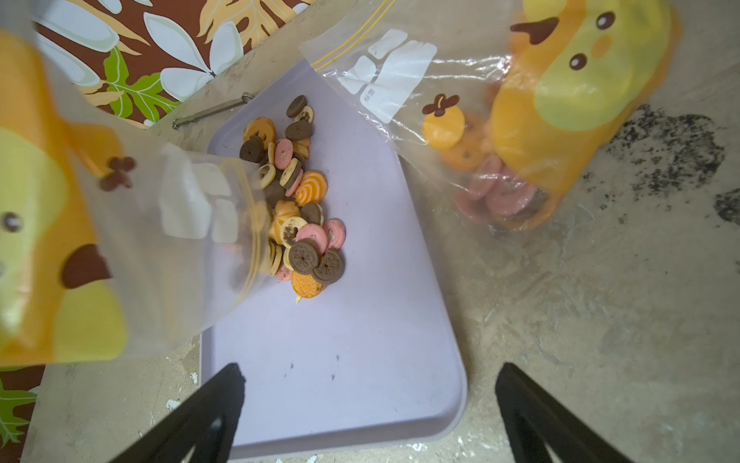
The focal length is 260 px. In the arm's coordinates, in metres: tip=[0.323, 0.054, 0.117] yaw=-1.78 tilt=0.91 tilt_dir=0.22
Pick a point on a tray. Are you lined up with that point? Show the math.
Tray: at (340, 340)
Going straight down, the gripper lands at: (439, 354)
Error right in the image ≈ -0.083 m
Error up in the image ≈ 0.007 m
Image right, in the arm's axes = (cos(yaw), sin(yaw)) = (cos(-1.78), sin(-1.78)) = (-0.208, -0.978)
Image up, in the arm's axes = (-sin(yaw), cos(yaw)) = (0.978, -0.208)
Move = error right · image right + error up · image up = -0.083 · (-0.208, -0.978) + 0.007 · (0.978, -0.208) = (0.024, 0.080) m
Goal = tip + move = (0.323, 0.054) + (0.024, 0.080) = (0.347, 0.134) m
Distance to move = √(0.024² + 0.080²) = 0.084 m
Lined up (within 0.02 m)? 0.084 ≥ 0.02, so no
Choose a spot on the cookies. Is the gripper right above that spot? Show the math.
Cookies: at (301, 199)
Going straight down, the gripper lands at: (439, 354)
Error right in the image ≈ -0.126 m
Error up in the image ≈ 0.132 m
Image right, in the arm's axes = (cos(yaw), sin(yaw)) = (cos(-1.78), sin(-1.78)) = (-0.208, -0.978)
Image up, in the arm's axes = (-sin(yaw), cos(yaw)) = (0.978, -0.208)
Move = error right · image right + error up · image up = -0.126 · (-0.208, -0.978) + 0.132 · (0.978, -0.208) = (0.155, 0.096) m
Goal = tip + move = (0.323, 0.054) + (0.155, 0.096) = (0.478, 0.150) m
Distance to move = √(0.155² + 0.096²) = 0.182 m
Lined up (within 0.02 m)? 0.182 ≥ 0.02, so no
